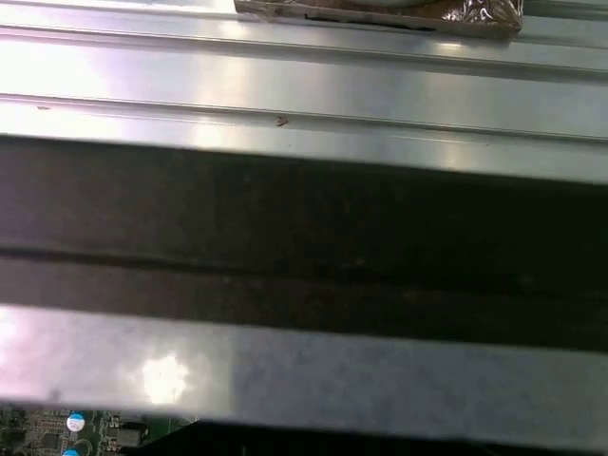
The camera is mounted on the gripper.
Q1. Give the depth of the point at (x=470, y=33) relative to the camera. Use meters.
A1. 0.208 meters

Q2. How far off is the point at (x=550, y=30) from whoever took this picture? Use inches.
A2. 8.4 inches

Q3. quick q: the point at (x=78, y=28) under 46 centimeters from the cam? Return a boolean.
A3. true

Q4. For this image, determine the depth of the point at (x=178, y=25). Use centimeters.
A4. 21.0 centimeters

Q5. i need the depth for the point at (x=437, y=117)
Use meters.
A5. 0.206 meters

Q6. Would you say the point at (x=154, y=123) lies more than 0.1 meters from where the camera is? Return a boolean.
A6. true

